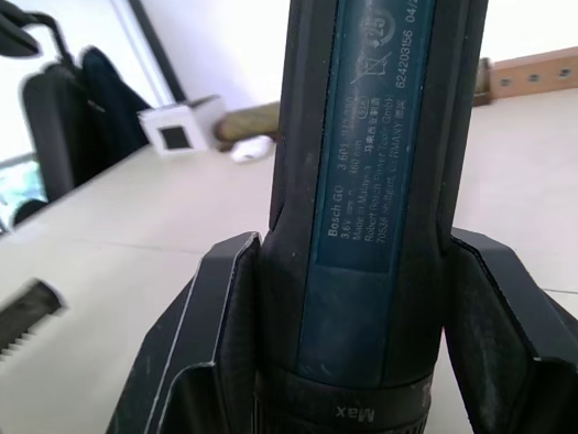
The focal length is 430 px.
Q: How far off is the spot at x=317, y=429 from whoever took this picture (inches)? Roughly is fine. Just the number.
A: 3
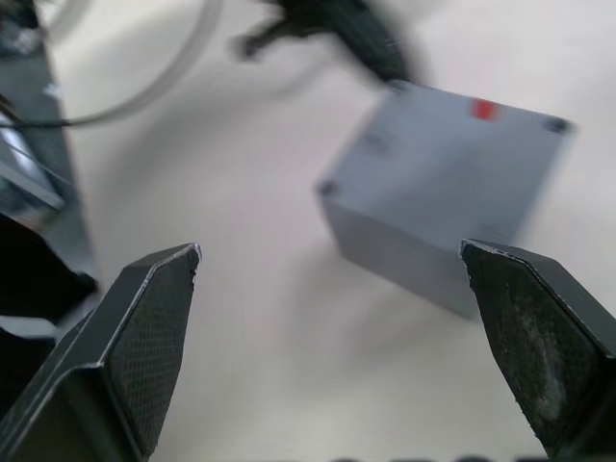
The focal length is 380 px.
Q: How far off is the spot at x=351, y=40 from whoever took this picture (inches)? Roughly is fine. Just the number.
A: 7
